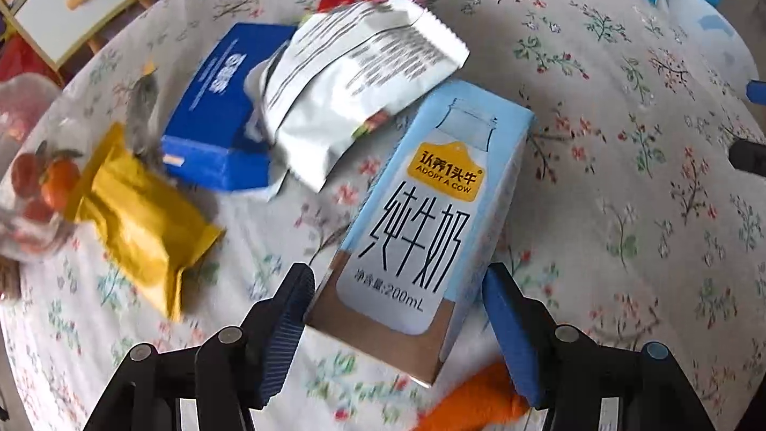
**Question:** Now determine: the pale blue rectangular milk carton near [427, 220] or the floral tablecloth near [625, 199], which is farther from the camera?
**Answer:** The floral tablecloth is further away.

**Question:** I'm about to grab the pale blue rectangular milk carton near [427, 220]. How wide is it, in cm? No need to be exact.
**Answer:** I'd say 5 centimeters.

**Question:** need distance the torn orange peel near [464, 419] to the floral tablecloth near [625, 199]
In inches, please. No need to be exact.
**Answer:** It's about 5 inches.

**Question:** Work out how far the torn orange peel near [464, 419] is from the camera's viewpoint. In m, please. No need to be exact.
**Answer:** Around 0.10 meters.

